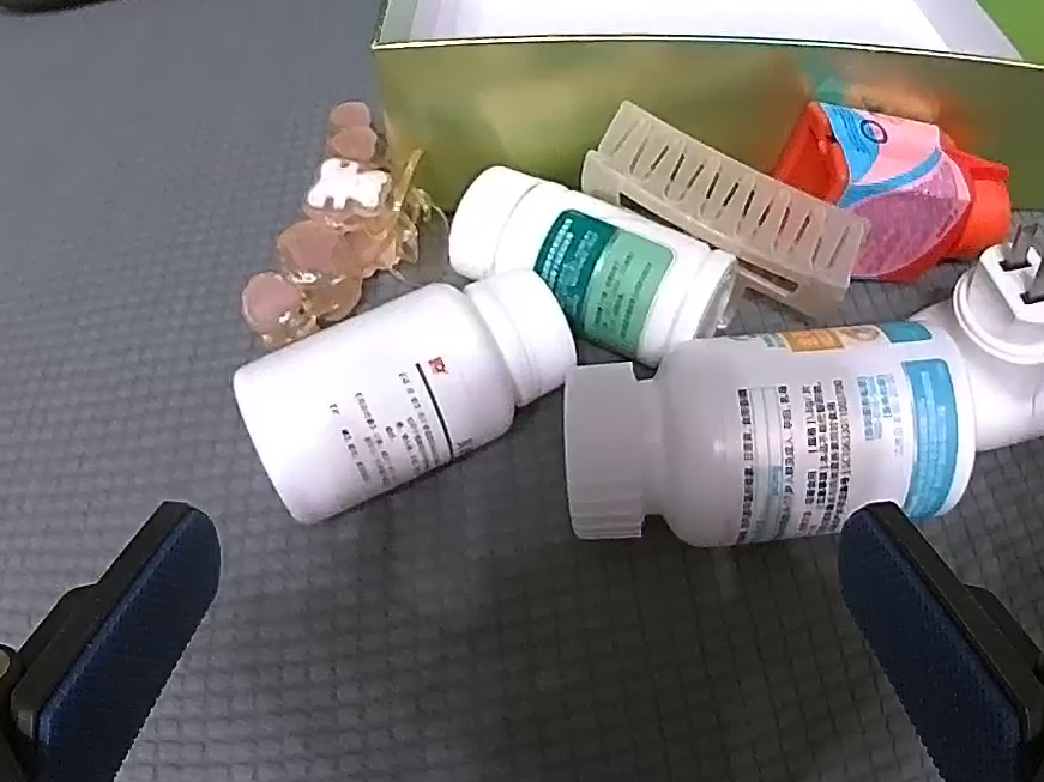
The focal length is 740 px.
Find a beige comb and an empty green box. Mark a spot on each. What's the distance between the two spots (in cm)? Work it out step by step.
Beige comb: pixel (730, 206), depth: about 19.9 cm
Empty green box: pixel (730, 74), depth: about 20.8 cm
Difference across the image: about 4.1 cm
Depth difference = 20.8 - 19.9 = 0.9 cm
Straight-line distance = sqrt(difference across the image^2 + depth difference^2) = sqrt(4.1^2 + 0.9^2) = 4.2 cm
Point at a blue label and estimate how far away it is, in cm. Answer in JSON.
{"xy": [790, 422], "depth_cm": 14.8}
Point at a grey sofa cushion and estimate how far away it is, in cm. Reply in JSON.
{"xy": [59, 434], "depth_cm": 20.0}
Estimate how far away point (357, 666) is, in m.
0.16
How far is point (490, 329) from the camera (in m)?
0.18
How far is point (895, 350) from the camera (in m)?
0.15
